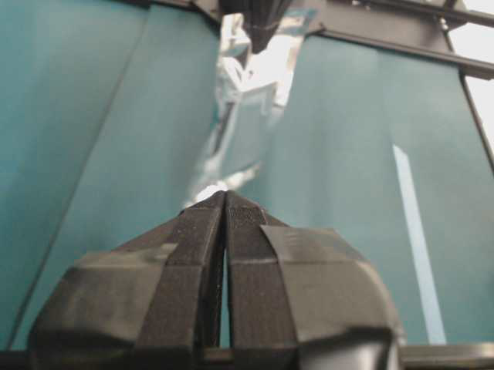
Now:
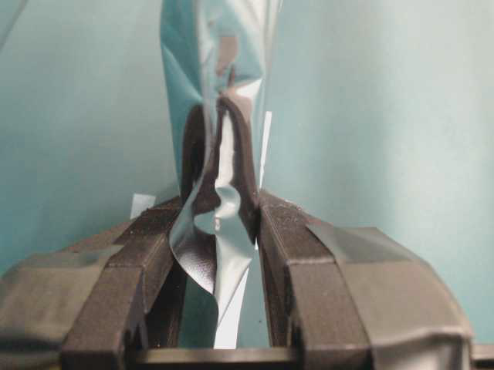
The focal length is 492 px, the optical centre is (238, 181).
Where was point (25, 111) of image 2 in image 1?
[131, 210]
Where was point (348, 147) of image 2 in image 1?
hidden
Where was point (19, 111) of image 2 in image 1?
[129, 209]
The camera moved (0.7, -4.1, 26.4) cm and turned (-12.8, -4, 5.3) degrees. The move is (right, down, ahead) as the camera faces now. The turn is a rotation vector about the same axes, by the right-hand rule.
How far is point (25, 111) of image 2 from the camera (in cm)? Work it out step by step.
Same point in image 1: (131, 210)
Lens distortion: small
Without the rotation = (131, 210) rotated by (12.8, 4, -5.3) degrees = (164, 108)
Parallax in x = 164 - 25 = 139 px
Pixels from centre = 164 - 238 = -74 px
Depth = (focal length * move right - pixels from centre * move ahead) / parallax = (492 * 0.7 - (-74) * 26.4) / 139 = (344.4 - (-1953.6)) / 139 = 2298 / 139 = 16.5 cm
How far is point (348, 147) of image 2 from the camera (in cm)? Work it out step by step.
Same point in image 1: hidden, so can't triangulate
Depth ~ 16.5 cm
